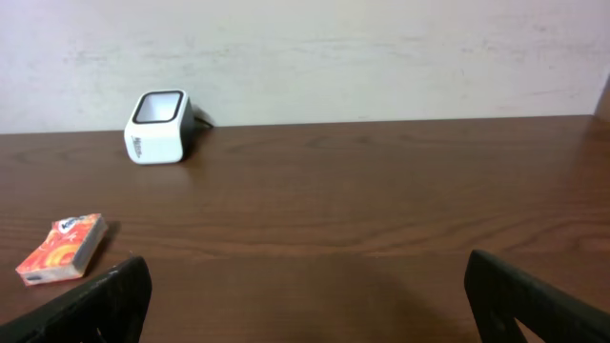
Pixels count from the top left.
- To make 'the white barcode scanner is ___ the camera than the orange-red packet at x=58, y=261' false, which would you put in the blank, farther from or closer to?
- closer to
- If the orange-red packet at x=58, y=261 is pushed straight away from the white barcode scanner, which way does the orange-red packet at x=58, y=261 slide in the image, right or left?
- left
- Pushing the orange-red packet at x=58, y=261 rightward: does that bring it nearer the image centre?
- yes
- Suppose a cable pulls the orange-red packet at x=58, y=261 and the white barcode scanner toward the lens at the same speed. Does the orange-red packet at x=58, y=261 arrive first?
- yes
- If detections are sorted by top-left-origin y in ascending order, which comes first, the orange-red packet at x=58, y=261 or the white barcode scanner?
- the white barcode scanner
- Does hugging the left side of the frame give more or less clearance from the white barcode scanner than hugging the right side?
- less
